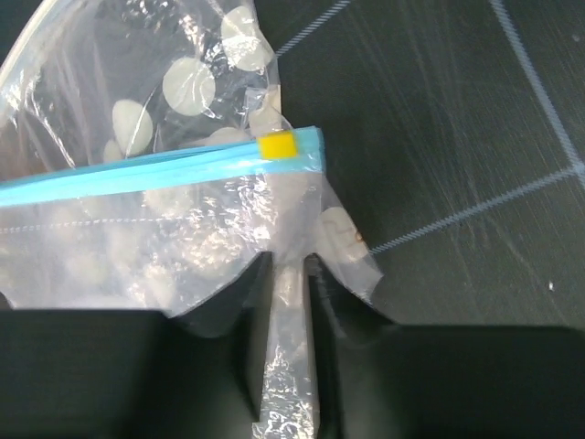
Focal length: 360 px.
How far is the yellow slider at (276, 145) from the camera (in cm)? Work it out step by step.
Physical size ≈ 1.3 cm
Edges: (260, 148), (297, 142)
Size in the image = √((297 − 260)² + (148 − 142)²) = 37 px
Depth = focal length × physical size / size in the image = 360 × 1.3 / 37 = 12.6 cm
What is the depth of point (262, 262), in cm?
12.9
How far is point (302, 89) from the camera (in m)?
0.173
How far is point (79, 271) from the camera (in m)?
0.222
